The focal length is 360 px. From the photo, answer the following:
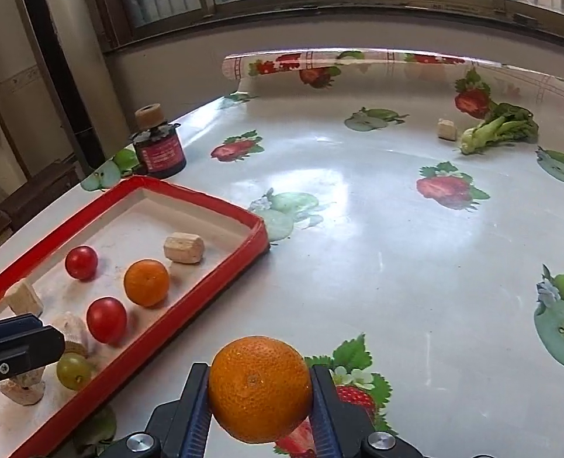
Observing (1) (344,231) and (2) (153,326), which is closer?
(2) (153,326)

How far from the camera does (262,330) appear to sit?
9.06 inches

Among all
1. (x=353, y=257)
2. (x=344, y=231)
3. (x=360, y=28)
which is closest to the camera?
(x=353, y=257)

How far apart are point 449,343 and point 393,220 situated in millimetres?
128

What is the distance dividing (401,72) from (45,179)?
153.3cm

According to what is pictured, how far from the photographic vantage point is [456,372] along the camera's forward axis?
0.604ft

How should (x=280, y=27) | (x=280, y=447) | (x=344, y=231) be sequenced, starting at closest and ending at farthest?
(x=280, y=447) < (x=344, y=231) < (x=280, y=27)

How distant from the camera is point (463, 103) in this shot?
0.48 metres

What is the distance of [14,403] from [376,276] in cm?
29.6

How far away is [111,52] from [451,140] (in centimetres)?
209.7

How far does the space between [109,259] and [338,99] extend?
43.1cm

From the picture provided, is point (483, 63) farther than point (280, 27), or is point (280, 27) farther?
point (280, 27)

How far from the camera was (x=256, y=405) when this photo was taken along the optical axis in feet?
0.30

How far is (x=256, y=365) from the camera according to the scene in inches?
3.94

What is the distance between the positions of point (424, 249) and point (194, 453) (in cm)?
23.9

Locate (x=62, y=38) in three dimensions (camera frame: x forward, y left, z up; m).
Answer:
(1.417, 1.090, 1.042)

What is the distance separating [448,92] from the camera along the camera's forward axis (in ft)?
1.63

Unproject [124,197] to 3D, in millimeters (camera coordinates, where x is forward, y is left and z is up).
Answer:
(382, 178, 40)

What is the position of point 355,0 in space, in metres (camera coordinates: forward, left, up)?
(1.171, -0.291, 0.892)

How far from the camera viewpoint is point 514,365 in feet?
0.58

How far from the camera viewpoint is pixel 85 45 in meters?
1.55

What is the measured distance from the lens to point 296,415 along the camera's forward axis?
96 millimetres
